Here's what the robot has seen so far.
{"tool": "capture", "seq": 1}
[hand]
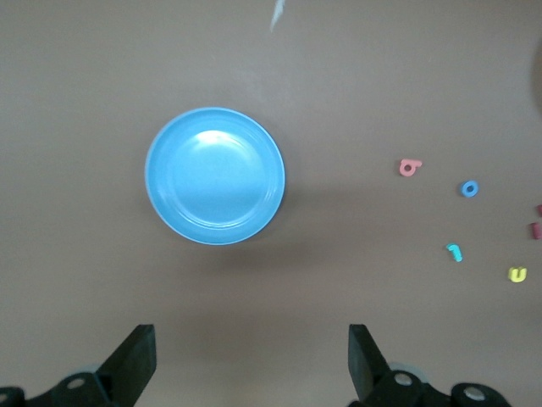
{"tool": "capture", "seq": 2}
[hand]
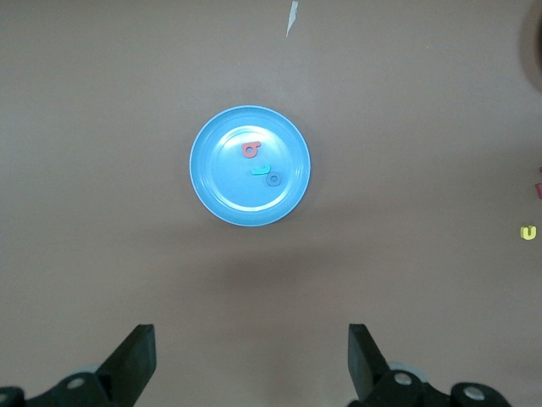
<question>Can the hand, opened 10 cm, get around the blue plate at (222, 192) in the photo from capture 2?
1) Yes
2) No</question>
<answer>2</answer>
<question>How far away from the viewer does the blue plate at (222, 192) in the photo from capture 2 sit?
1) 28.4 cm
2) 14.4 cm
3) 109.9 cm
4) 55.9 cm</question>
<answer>4</answer>
